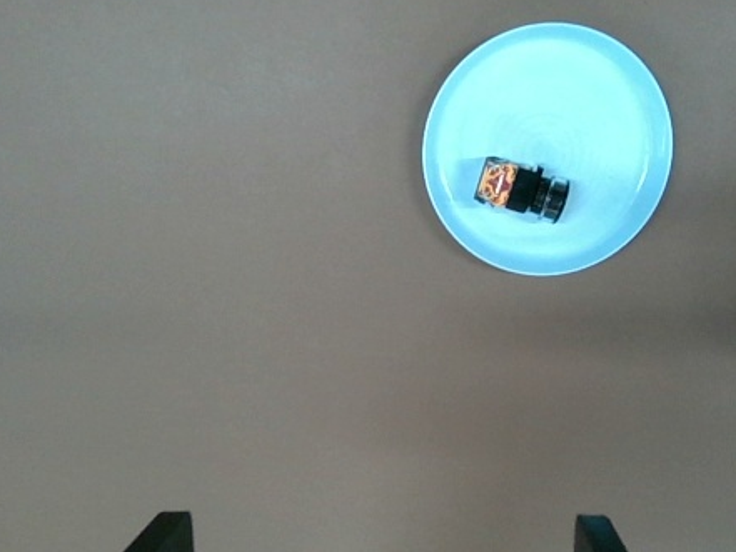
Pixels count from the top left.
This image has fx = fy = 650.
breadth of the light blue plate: 0.185 metres
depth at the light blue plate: 0.488 metres
